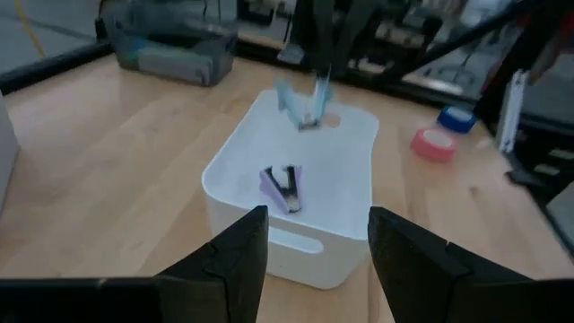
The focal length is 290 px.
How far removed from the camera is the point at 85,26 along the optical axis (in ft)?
9.813

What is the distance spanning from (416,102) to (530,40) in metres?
0.203

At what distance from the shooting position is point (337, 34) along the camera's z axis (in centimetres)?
22.6

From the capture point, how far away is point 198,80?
48.4 centimetres

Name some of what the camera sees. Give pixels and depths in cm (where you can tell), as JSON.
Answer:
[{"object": "small lilac stapler", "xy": [281, 190], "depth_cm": 30.9}, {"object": "stapler remover", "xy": [319, 99]}]

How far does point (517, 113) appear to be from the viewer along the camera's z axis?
521 mm

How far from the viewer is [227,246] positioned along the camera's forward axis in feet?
0.238

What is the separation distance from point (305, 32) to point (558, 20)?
494 millimetres

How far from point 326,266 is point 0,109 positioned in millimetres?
342

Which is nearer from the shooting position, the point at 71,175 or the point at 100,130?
the point at 71,175

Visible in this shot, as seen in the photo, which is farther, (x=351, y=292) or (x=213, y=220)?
(x=351, y=292)

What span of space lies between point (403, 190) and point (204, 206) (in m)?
0.242

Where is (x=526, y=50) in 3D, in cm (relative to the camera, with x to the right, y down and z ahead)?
(41.7, -20.1, 50.5)

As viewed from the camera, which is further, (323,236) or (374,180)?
(374,180)

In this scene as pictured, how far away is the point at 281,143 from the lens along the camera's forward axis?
378 millimetres

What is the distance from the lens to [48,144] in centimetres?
32.8

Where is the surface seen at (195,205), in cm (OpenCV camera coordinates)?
(-9.4, 4.2, 29.3)

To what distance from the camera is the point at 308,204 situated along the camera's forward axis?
31.6cm
